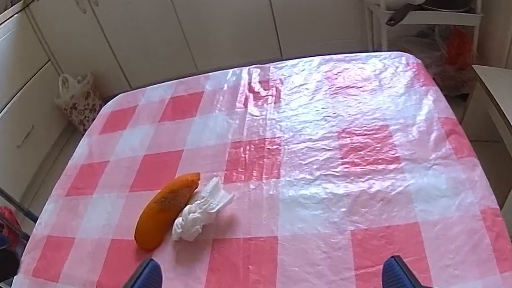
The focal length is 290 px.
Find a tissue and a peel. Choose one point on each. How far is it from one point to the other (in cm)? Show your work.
Tissue: at (202, 215), depth ~ 23.0 cm
Peel: at (166, 209), depth ~ 24.4 cm
Difference in the image plane ~ 3.6 cm
Depth difference = 24.4 - 23.0 = 1.4 cm
Total distance = sqrt(difference in the image plane**2 + depth difference**2) = sqrt(3.6**2 + 1.4**2) = 3.9 cm
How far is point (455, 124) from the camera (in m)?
0.257
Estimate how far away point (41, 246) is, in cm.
26.3
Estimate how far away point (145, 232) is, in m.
0.238
